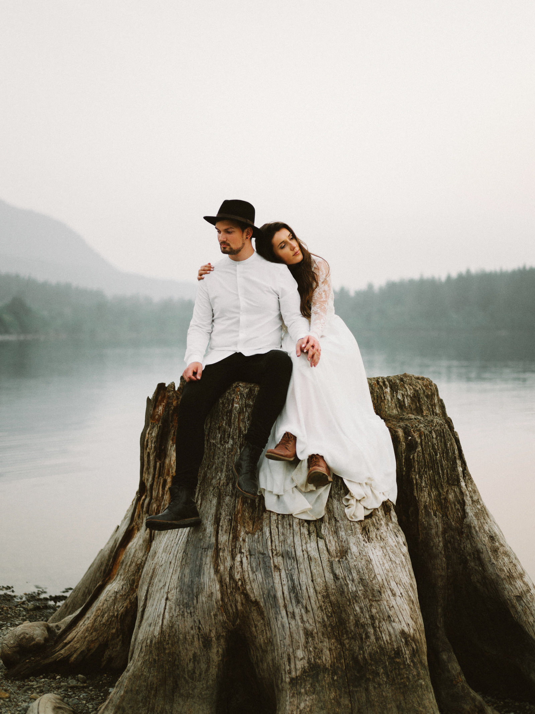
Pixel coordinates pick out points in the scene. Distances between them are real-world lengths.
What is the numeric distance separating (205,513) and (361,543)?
93cm

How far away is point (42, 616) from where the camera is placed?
5.23 m

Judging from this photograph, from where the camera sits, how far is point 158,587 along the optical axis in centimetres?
332

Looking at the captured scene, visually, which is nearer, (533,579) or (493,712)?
(493,712)

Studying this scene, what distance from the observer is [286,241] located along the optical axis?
13.8 feet

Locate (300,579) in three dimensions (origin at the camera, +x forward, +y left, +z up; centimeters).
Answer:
(313, -18, -122)

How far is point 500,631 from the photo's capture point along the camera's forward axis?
3705 millimetres

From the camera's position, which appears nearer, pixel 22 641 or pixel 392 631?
pixel 392 631

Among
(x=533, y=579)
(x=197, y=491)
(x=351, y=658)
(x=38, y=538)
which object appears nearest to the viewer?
(x=351, y=658)

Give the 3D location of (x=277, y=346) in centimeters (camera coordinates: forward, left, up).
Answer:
(397, -7, 7)

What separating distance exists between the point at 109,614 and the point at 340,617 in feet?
5.69

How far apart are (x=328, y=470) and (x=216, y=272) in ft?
5.57

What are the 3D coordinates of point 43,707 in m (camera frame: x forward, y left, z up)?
(3.20, 1.25, -1.95)

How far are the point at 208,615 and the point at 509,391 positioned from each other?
67.5 ft

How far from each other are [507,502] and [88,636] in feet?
24.3

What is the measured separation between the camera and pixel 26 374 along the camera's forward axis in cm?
3197

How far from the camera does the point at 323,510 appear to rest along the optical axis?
3.28m

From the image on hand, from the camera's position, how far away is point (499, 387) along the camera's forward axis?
22.6m

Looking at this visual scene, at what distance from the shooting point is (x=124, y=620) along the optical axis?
153 inches

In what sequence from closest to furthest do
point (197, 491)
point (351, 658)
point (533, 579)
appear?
1. point (351, 658)
2. point (197, 491)
3. point (533, 579)

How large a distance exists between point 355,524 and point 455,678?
1188mm

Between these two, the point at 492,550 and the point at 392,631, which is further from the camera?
the point at 492,550

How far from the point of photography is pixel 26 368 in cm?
3722
